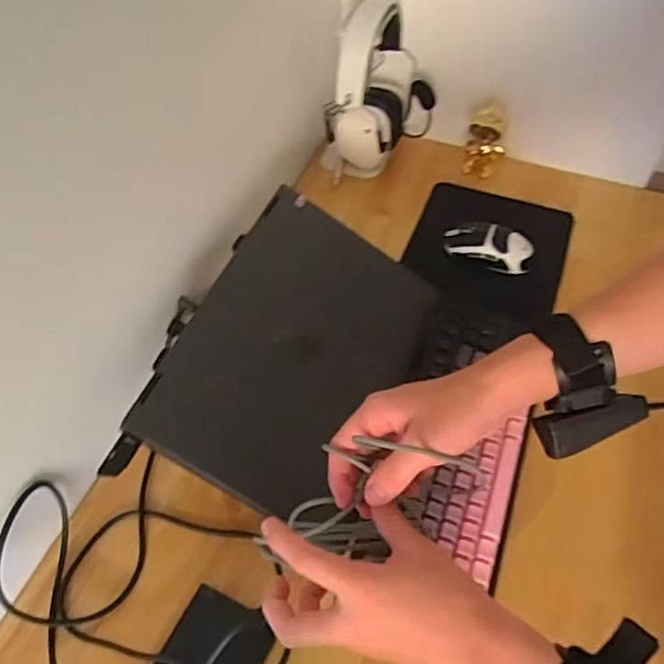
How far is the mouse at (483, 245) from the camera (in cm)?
85.7
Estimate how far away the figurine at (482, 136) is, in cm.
96.2
